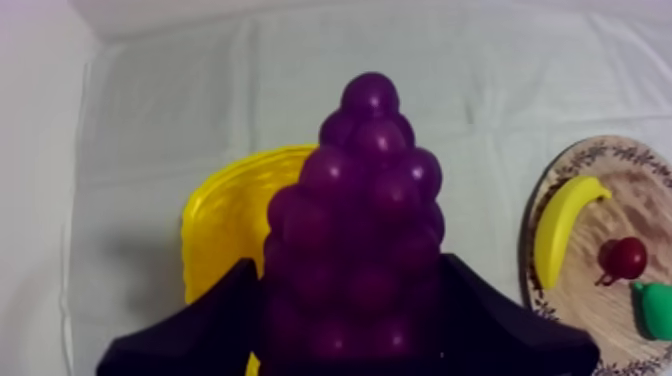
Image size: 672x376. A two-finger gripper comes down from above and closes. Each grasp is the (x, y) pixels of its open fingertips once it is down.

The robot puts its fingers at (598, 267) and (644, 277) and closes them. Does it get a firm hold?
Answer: Yes

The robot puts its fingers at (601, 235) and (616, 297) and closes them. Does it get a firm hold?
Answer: No

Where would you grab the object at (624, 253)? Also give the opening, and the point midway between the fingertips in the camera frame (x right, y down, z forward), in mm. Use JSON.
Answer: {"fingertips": [[616, 295], [626, 226]], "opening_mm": 87, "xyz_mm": [345, 83, 366]}

